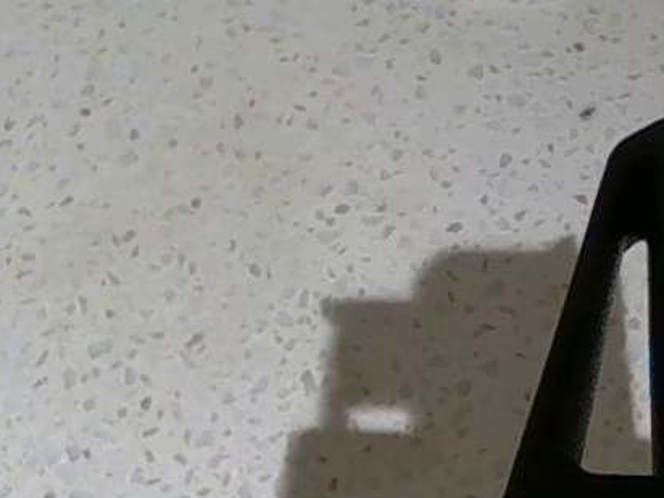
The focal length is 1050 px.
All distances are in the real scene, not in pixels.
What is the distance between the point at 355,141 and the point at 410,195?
23mm

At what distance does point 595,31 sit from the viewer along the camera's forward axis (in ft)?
0.964

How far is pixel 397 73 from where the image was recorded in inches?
11.73

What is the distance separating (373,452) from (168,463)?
49 mm

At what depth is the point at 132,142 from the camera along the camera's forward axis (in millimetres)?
303

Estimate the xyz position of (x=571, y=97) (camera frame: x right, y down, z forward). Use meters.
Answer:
(0.067, -0.042, 0.287)

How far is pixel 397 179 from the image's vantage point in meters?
0.286

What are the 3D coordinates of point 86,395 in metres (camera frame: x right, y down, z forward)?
(-0.058, 0.036, 0.281)

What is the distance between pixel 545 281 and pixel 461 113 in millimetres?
54

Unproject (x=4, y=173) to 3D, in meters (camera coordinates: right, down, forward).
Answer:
(-0.085, -0.021, 0.308)

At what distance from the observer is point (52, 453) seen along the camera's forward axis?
0.277 metres

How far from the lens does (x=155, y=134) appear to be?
303mm

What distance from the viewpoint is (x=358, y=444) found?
0.862ft

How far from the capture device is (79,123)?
0.308 metres

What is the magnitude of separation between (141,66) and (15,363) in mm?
87

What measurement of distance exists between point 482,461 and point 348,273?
0.197 ft

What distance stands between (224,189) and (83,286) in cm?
4.3

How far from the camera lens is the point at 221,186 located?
0.294m
